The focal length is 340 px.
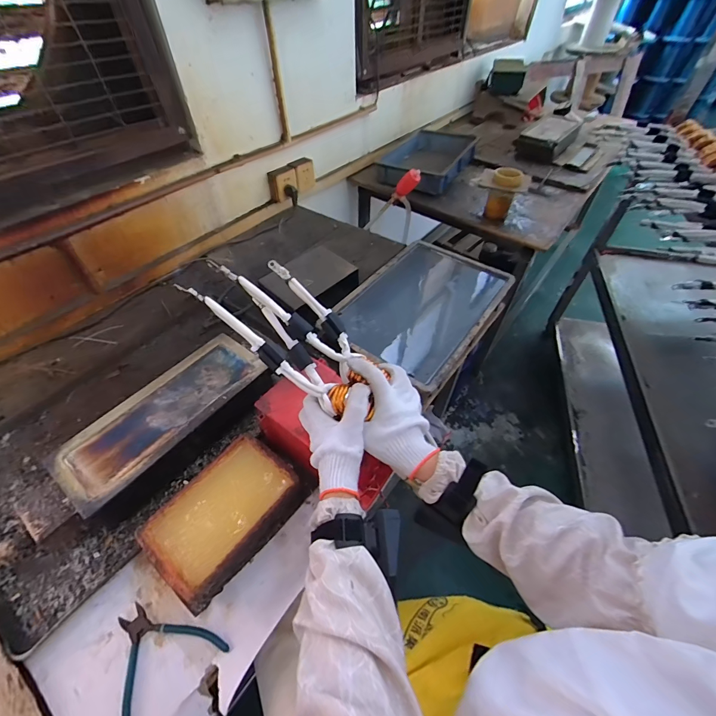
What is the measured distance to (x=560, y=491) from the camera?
1348mm

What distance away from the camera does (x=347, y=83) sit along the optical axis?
1.23 meters

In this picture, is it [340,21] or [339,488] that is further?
[340,21]

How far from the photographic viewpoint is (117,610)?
0.47m

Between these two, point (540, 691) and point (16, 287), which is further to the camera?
point (16, 287)

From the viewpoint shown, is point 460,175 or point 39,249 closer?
point 39,249

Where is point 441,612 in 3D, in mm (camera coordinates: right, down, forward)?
(119, 365, 490)

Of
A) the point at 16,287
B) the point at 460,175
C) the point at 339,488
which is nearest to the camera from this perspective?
the point at 339,488

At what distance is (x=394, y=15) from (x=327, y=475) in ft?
5.79

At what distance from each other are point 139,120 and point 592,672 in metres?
1.19

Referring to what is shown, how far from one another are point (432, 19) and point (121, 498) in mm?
2075

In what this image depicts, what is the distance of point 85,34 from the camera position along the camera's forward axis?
2.173ft

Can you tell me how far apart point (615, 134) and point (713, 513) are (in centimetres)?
121.6

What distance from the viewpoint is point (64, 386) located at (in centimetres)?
72.3

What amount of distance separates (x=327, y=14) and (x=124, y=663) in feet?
5.34

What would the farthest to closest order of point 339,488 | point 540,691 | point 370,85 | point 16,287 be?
point 370,85
point 16,287
point 339,488
point 540,691

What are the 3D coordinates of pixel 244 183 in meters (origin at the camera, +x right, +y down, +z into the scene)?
(-0.351, -0.538, 1.054)

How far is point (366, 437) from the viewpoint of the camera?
435mm

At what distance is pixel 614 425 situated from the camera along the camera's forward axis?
1.44 m

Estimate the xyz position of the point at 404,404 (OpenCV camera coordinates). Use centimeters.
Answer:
(6.1, 6.2, 45.3)

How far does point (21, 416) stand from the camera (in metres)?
0.67

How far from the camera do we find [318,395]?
1.474 feet

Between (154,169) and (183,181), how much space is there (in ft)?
0.24
